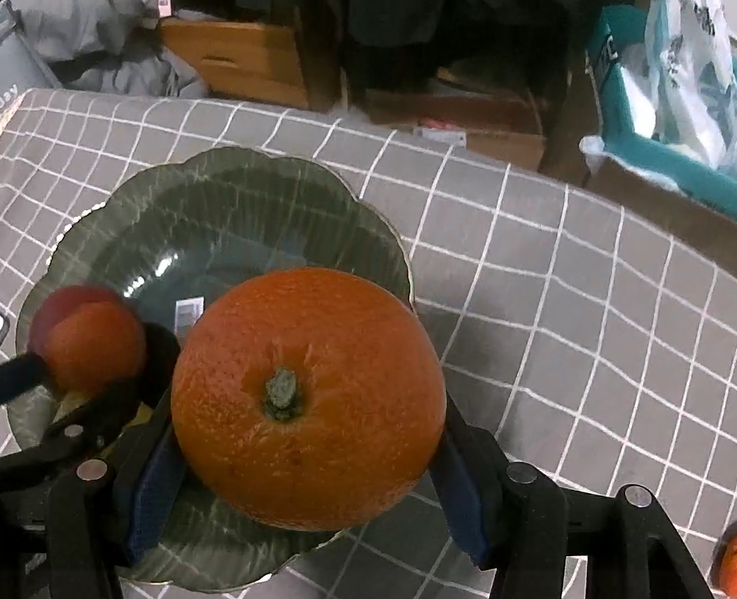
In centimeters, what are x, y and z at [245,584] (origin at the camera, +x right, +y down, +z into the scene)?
(-4.4, 11.4, 13.7)

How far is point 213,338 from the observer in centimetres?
8.7

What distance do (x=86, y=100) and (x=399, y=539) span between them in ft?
1.432

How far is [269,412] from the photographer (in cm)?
8.0

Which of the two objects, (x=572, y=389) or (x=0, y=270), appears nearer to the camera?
(x=572, y=389)

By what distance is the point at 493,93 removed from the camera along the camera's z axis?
0.638 meters

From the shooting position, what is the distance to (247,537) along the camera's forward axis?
190 mm

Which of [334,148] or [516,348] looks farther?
[334,148]

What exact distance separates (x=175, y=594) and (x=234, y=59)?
0.815 m

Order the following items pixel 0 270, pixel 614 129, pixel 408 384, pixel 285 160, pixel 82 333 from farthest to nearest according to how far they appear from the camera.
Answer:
pixel 614 129
pixel 0 270
pixel 285 160
pixel 82 333
pixel 408 384

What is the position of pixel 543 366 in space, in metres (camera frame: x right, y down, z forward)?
(0.089, 0.034, 0.202)

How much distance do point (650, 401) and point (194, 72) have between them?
0.905 m

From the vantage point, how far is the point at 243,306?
0.090 metres

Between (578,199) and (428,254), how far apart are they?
4.05 inches

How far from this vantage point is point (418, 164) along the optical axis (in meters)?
0.258

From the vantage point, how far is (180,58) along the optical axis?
717 mm

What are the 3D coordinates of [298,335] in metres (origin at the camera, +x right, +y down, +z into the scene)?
(-0.014, 0.007, 0.085)

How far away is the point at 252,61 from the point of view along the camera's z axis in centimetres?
67.8

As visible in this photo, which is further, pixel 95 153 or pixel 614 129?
pixel 614 129

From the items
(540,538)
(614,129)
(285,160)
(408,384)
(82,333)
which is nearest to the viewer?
(540,538)

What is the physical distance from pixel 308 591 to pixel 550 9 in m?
0.570

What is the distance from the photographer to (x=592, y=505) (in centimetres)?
7.5

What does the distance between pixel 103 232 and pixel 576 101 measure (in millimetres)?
525
